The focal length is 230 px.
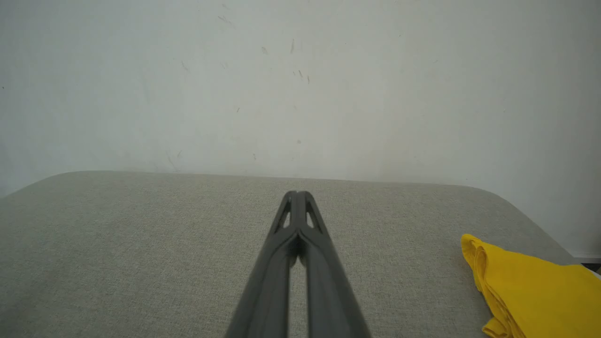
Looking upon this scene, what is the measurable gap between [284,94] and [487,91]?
439 mm

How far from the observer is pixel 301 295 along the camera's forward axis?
233 millimetres

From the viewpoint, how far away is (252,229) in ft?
1.06

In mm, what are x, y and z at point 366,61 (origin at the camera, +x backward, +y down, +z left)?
(-493, -228, -145)

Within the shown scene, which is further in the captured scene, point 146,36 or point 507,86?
point 146,36

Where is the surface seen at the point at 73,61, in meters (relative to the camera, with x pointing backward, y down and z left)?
(-0.593, -0.287, 0.606)

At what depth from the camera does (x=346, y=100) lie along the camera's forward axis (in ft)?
1.74

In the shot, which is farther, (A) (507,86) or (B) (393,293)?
(A) (507,86)

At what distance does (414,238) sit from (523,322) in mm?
137

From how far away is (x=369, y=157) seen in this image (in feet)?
1.90

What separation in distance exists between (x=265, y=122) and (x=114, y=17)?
1.449 feet

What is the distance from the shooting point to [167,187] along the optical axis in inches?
17.39

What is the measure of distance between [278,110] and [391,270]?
0.43m

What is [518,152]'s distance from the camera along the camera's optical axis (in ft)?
1.69

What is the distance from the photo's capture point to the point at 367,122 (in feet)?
1.79

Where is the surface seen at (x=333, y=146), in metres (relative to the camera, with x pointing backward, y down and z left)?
(-0.582, -0.053, -0.085)

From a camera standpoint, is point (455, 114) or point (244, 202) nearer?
point (244, 202)

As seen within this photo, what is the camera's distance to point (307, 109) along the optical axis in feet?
1.81

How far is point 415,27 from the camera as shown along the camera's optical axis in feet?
1.50

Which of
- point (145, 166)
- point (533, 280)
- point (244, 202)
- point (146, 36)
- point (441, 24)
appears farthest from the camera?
point (145, 166)

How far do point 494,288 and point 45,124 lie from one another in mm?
1126

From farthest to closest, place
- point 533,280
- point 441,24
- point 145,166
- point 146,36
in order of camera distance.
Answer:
point 145,166
point 146,36
point 441,24
point 533,280

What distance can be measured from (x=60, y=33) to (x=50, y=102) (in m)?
0.22
